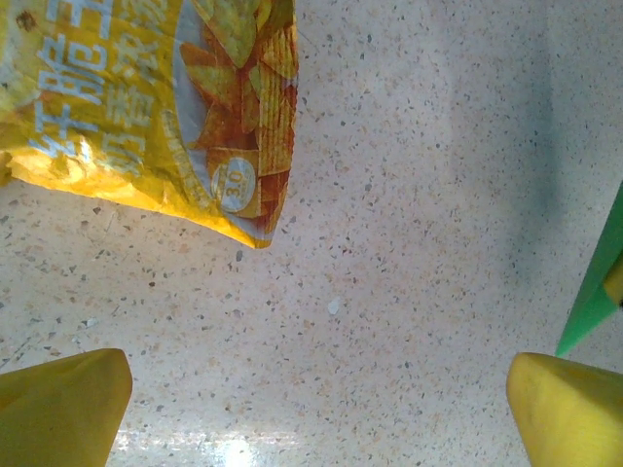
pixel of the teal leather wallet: Not in the image
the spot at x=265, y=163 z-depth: 16 cm
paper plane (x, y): No paper plane in view
